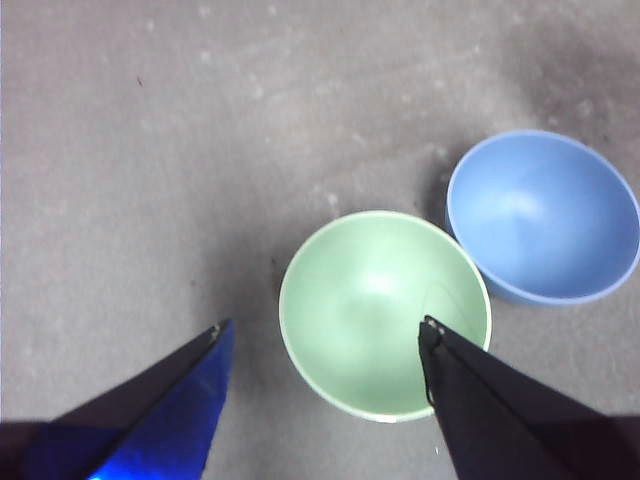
Of the green bowl at column 385, row 312 and the spot at column 470, row 353, the one farther from the camera is the green bowl at column 385, row 312.
From where the picture was taken, the spot at column 289, row 456 is about 14.0 in away.
The camera sees the spot at column 85, row 133 at a depth of 19.3 in.
Straight-line distance, the green bowl at column 385, row 312 to the spot at column 380, row 256: 1.9 in.
From the viewpoint of this photo, the spot at column 206, row 112 is 19.8 in away.
